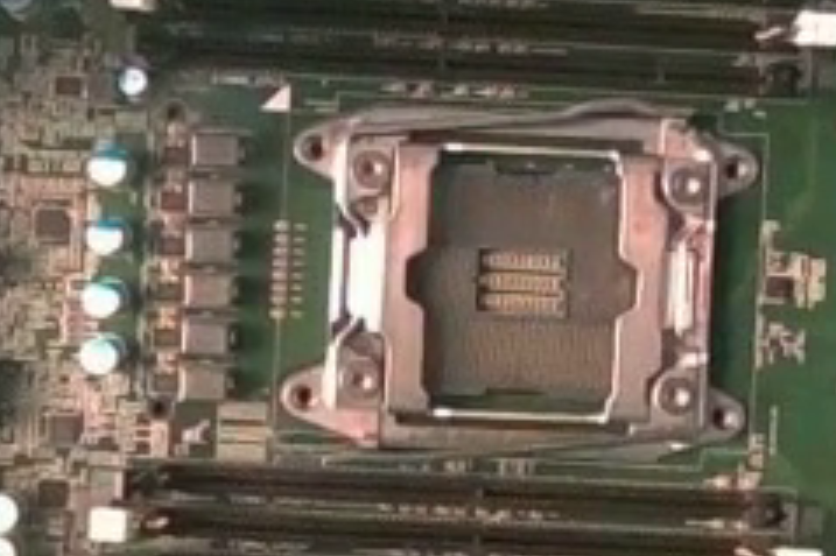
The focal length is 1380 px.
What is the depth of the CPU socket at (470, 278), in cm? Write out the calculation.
Real span ≈ 8.4 cm
Endpoints: (334, 278), (711, 278)
Span in pixels = 711 - 334 = 377 px
Distance = focal length × real span / span in pixels = 1380 × 8.4 / 377 = 30.7 cm
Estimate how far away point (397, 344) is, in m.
0.30
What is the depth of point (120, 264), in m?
0.31
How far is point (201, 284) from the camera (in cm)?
30.7
